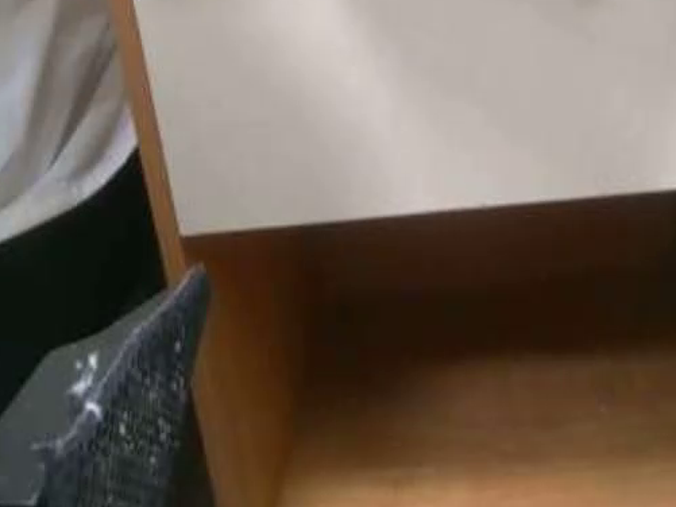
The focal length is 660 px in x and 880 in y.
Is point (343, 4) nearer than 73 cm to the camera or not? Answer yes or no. yes
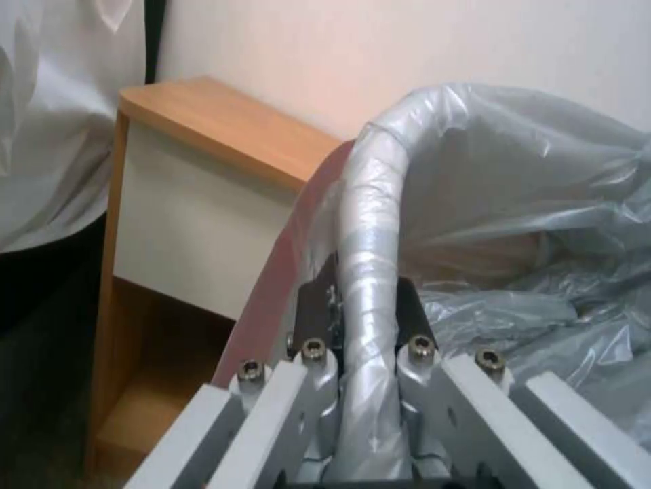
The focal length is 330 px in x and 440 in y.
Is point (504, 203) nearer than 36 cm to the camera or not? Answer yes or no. yes
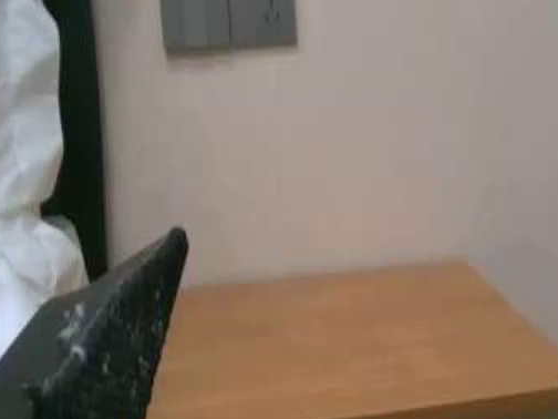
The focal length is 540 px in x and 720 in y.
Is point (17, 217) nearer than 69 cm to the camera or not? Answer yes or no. yes
